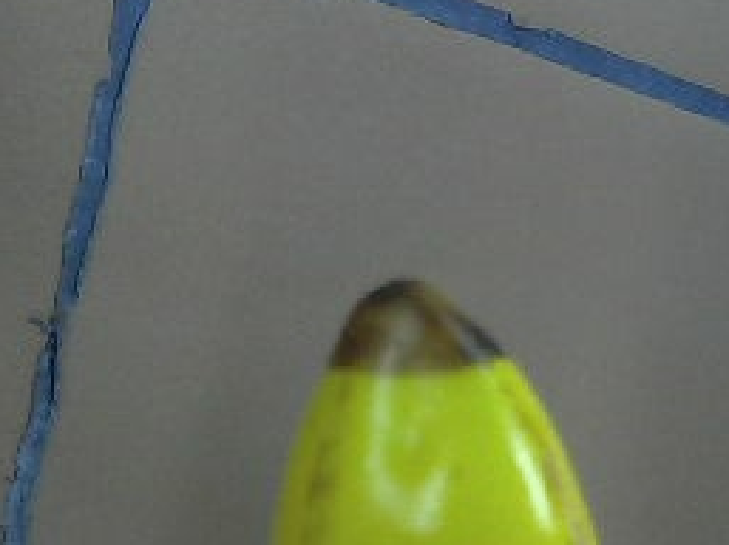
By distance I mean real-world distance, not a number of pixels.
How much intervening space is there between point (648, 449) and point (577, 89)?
0.408ft

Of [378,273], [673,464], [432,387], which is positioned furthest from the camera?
[673,464]

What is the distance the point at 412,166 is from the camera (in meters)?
0.384

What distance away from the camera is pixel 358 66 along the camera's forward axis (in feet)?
1.212

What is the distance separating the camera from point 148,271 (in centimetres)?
33.8

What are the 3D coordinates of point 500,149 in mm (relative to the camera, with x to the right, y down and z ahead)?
(42, -38, 403)

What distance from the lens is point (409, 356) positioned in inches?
5.99

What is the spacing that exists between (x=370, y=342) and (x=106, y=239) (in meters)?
0.187

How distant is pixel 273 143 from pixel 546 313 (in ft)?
0.375

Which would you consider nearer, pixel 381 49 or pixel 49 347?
pixel 49 347

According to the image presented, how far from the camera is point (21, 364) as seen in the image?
320 millimetres

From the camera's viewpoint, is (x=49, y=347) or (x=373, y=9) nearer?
(x=49, y=347)

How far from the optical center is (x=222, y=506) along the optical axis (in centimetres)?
35.7

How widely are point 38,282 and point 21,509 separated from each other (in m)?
0.055

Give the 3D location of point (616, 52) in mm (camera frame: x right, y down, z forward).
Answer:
(83, -72, 429)

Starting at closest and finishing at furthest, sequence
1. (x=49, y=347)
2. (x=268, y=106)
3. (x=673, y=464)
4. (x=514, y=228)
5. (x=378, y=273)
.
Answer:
(x=49, y=347) → (x=268, y=106) → (x=378, y=273) → (x=514, y=228) → (x=673, y=464)

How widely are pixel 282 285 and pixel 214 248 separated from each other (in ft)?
0.079

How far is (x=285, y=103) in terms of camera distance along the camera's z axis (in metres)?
0.357

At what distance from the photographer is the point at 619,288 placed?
1.439ft

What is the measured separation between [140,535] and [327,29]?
0.470 feet

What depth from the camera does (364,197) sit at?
1.230ft

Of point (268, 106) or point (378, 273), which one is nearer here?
point (268, 106)

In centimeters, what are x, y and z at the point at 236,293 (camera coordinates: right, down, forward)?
(-3.4, 0.6, 35.4)
